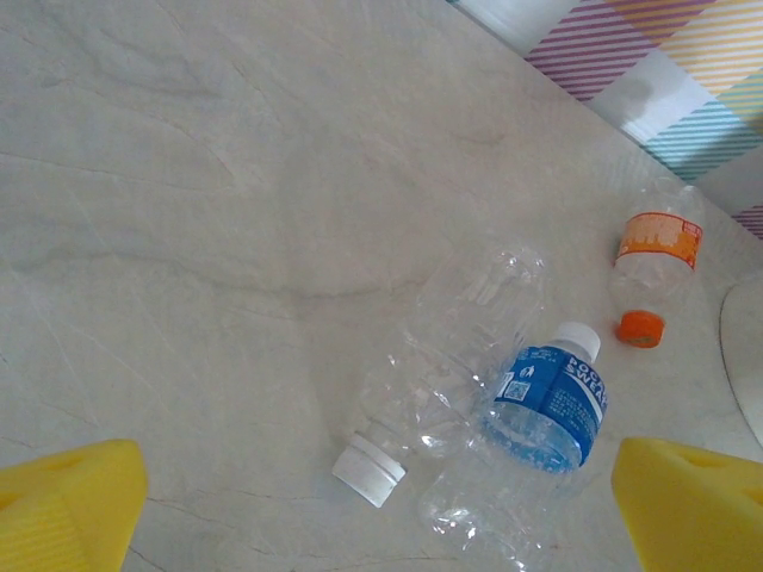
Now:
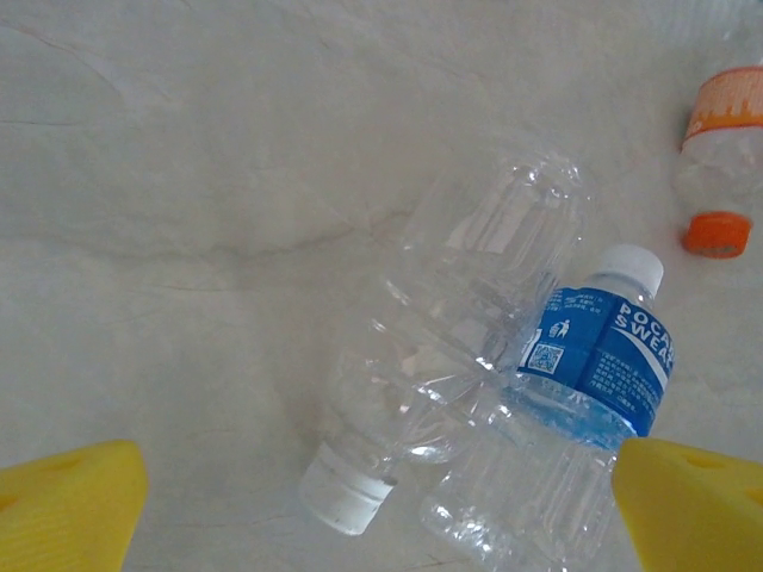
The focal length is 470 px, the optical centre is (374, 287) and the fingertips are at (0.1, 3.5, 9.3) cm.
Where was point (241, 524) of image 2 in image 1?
[283, 499]
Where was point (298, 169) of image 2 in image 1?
[345, 241]
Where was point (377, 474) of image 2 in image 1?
[396, 458]
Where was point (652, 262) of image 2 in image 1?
[592, 335]
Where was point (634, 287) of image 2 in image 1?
[580, 349]
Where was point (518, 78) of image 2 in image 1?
[498, 199]
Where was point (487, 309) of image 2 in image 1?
[479, 342]
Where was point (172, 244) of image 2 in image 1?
[254, 280]
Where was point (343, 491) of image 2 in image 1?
[372, 467]
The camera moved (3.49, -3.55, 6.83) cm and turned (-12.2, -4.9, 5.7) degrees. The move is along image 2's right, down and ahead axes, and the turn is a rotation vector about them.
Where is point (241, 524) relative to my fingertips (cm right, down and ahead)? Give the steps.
Same point in image 1: (283, 499)
Lens distortion: small
Without the rotation = (283, 499) rotated by (12.2, 4.9, -5.7) degrees = (344, 391)
Parallax in y = 391 - 524 = -133 px
Pixels from centre = 391 - 287 = 104 px
Depth = (focal length × move down - pixels from centre × move ahead) / parallax = (470 × (-3.55) - 104 × 6.83) / (-133) = (-1668.5 - 710.32) / (-133) = -2378.82 / (-133) = 17.9 cm
Right of the camera ≈ -5.1 cm
Down from the camera ≈ 9.2 cm
From the fingertips = (right, down, depth) - fingertips = (-5.1, 9.2, 17.9) - (0.1, 3.5, 9.3) = (-5.2, 5.7, 8.6) cm
Between the fingers? no
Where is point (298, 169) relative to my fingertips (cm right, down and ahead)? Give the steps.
Same point in image 1: (345, 241)
Lens distortion: small
Without the rotation = (345, 241) rotated by (12.2, 4.9, -5.7) degrees = (375, 138)
Parallax in x = 375 - 298 = 77 px
Pixels from centre = 375 - 374 = 1 px
Depth = (focal length × move right - pixels from centre × move ahead) / parallax = (470 × 3.49 - 1 × 6.83) / 77 = (1640.3 - 6.83) / 77 = 1633.47 / 77 = 21.2 cm
Right of the camera = (x - centre x) × depth / focal length = (298 - 374) × 21.2 / 470 = -3.4 cm
Down from the camera = (y - centre y) × depth / focal length = (169 - 287) × 21.2 / 470 = -5.3 cm
From the fingertips = (right, down, depth) - fingertips = (-3.4, -5.3, 21.2) - (0.1, 3.5, 9.3) = (-3.5, -8.8, 11.9) cm
Between the fingers? no
